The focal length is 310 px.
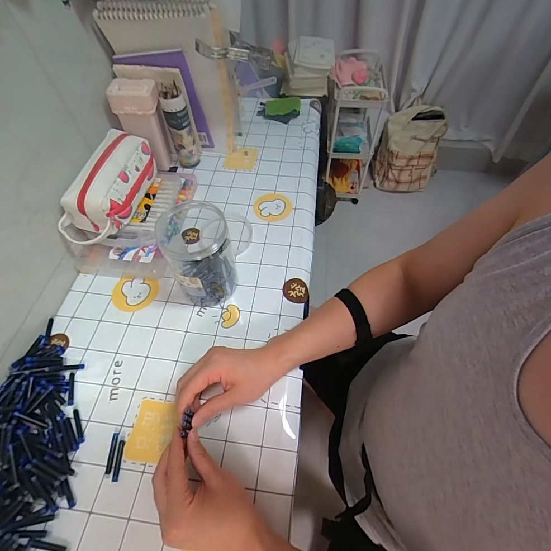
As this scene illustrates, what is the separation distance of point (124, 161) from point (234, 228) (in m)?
0.228

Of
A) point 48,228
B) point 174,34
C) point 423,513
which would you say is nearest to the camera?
point 423,513

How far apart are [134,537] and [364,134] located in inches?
66.86

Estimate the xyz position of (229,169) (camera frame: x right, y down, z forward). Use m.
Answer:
(-0.107, -0.251, 0.735)

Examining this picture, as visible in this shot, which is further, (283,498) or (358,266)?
(358,266)

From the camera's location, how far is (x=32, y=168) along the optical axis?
466 millimetres

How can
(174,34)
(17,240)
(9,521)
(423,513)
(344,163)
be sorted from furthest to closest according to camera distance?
(344,163)
(174,34)
(17,240)
(9,521)
(423,513)

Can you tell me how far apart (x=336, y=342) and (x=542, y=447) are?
0.257 m

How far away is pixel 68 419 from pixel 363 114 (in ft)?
6.187

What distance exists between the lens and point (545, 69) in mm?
1556

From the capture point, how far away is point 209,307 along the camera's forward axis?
0.536 metres

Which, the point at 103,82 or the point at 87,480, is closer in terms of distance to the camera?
the point at 87,480

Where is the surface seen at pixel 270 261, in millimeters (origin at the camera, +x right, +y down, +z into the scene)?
(-9, -26, 588)

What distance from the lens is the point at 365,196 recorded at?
5.848 ft

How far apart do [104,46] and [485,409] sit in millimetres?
802

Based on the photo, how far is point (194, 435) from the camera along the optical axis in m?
0.379

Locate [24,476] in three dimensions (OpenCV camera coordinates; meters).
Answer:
(-0.314, 0.252, 0.391)

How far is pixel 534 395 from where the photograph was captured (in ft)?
0.709

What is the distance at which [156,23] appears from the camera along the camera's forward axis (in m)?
0.538

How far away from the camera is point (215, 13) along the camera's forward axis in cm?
55.2

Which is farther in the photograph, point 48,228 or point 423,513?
point 48,228

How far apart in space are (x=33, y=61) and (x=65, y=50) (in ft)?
0.244

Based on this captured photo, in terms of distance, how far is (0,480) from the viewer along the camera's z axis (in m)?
0.383
